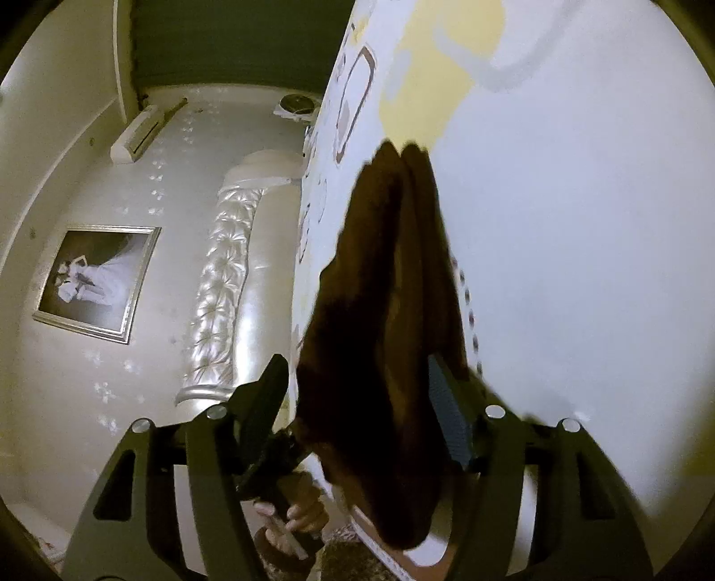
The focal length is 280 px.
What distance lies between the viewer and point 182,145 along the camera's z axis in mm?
1859

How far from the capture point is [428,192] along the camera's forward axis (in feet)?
0.496

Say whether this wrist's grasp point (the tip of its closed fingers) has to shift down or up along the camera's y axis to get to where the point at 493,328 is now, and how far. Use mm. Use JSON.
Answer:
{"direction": "up", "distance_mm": 20}

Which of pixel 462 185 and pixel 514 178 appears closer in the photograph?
pixel 514 178

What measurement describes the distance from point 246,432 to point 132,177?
8.420ft

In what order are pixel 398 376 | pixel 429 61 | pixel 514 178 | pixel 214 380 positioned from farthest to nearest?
1. pixel 214 380
2. pixel 429 61
3. pixel 398 376
4. pixel 514 178

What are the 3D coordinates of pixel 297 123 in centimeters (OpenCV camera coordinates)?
(-53.5, -149.2, 216.4)

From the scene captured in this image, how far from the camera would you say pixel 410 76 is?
19.1cm

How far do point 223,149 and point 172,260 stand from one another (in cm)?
109.8

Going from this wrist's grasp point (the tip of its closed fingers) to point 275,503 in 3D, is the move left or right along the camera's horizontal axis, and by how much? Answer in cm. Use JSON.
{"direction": "left", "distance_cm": 8.7}

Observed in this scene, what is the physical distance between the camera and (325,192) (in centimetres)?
62.5

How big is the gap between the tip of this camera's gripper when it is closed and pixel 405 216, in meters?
0.077

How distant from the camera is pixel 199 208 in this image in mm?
1634

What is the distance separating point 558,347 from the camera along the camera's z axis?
0.067 metres

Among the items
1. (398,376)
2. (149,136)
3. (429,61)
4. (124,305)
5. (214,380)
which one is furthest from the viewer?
(149,136)

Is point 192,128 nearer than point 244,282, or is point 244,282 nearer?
point 244,282

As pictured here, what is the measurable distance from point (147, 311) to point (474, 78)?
174.8 cm

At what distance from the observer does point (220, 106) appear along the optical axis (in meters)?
2.192

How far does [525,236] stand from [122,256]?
2.037 meters

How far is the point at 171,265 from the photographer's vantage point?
1.422 metres

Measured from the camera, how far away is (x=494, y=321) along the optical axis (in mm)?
99

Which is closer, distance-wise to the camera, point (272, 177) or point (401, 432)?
point (401, 432)

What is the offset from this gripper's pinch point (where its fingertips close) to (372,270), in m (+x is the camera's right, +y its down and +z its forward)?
(0.007, -0.044, 0.006)

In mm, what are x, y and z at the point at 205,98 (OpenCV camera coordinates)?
(-1664, -2073, 2158)

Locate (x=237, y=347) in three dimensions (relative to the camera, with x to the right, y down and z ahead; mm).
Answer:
(-506, 261, 1076)

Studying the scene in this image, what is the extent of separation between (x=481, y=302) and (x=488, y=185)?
0.052 m

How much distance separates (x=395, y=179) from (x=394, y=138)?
0.341 ft
